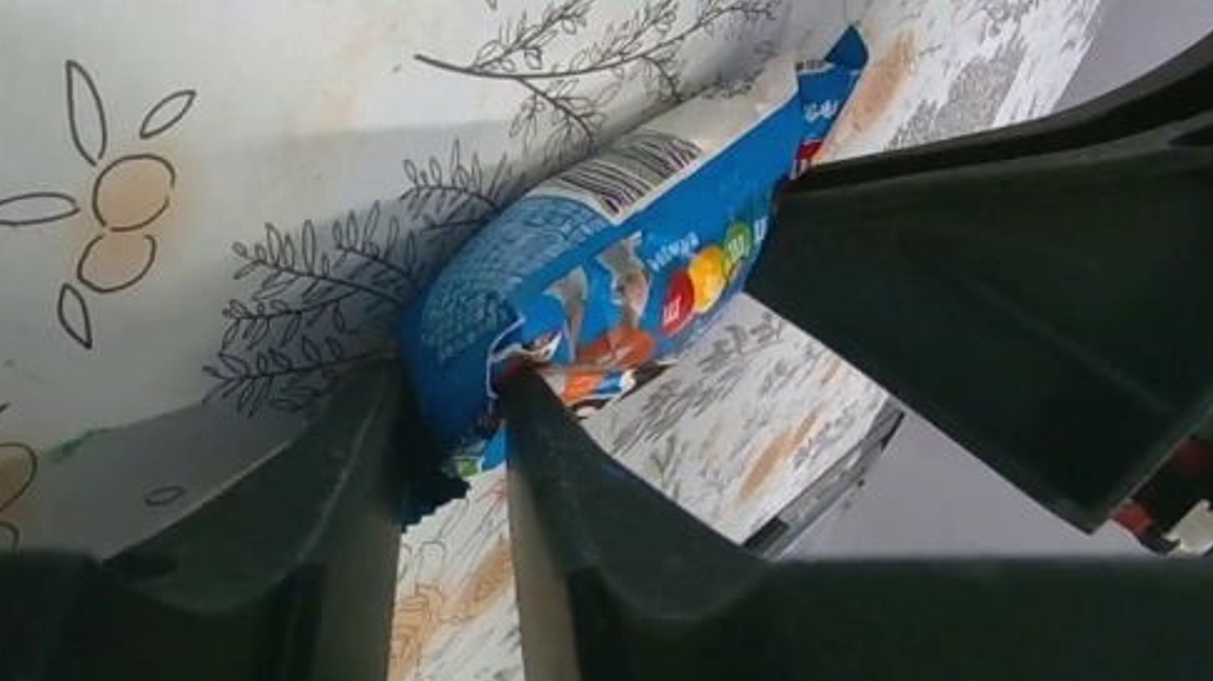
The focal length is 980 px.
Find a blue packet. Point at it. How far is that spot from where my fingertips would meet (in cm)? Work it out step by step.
Where the fingertips would meet: pixel (452, 387), depth ≈ 14.9 cm
Blue packet: pixel (612, 265), depth ≈ 13.6 cm
Forward = object depth - fingertip depth = 13.6 - 14.9 = -1.3 cm
Right of the fingertips ≈ 2.2 cm
Down from the fingertips ≈ -1.8 cm
Total distance = sqrt(forward^2 + right^2 + down^2) = sqrt((-1.3)^2 + 2.2^2 + (-1.8)^2) = 3.1 cm
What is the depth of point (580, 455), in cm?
10.4
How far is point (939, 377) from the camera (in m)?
0.177
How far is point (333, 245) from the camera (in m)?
0.130
